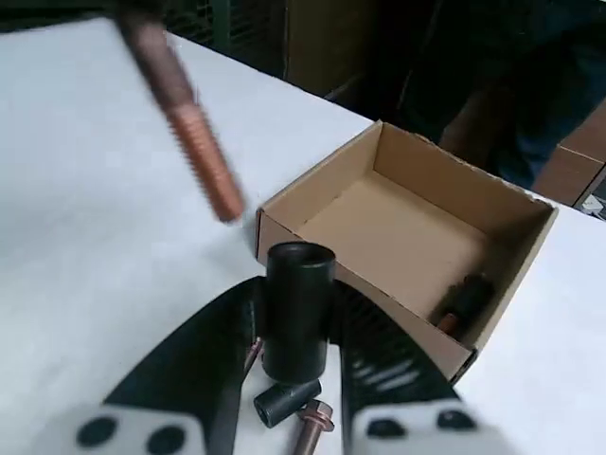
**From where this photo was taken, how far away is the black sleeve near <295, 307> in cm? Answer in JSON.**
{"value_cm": 12.8}

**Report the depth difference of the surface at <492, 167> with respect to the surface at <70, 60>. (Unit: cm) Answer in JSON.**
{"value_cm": 50.0}

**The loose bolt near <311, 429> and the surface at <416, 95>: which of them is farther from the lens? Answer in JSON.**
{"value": "surface at <416, 95>"}

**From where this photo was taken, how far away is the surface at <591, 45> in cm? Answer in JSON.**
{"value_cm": 72.5}

